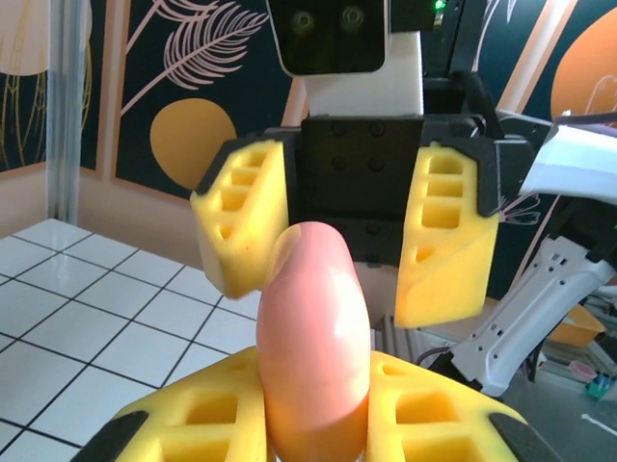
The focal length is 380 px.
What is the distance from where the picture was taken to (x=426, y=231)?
10.8 cm

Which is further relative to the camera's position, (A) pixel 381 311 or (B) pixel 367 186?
(A) pixel 381 311

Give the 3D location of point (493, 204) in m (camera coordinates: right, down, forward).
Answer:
(0.054, -0.008, 0.110)

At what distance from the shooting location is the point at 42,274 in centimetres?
61.9

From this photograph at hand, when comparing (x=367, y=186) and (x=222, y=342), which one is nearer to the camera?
(x=367, y=186)

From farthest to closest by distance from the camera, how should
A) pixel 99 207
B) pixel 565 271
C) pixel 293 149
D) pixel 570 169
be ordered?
1. pixel 99 207
2. pixel 565 271
3. pixel 570 169
4. pixel 293 149

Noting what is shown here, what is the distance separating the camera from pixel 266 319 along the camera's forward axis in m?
0.070

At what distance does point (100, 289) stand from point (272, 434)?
65.4cm

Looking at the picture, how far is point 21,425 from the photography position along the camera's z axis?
0.404 meters

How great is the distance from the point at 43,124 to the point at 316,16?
77.3 centimetres

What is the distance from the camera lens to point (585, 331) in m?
0.860

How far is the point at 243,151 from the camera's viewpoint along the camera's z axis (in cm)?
14.9

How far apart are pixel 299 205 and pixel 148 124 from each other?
0.665 metres

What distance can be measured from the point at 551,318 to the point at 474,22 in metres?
0.338

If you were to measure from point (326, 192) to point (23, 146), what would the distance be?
0.738 meters

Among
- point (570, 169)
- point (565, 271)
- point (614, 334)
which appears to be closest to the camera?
point (570, 169)

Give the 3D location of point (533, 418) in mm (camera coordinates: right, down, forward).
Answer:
(392, 320, 652)

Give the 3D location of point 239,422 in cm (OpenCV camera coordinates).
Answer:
(-1.1, 3.1, 6.1)

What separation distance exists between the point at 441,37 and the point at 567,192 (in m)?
0.202

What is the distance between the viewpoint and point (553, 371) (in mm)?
802

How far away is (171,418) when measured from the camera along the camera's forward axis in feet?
0.203

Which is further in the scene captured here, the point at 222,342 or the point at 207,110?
the point at 207,110

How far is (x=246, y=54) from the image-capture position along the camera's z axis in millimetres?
669
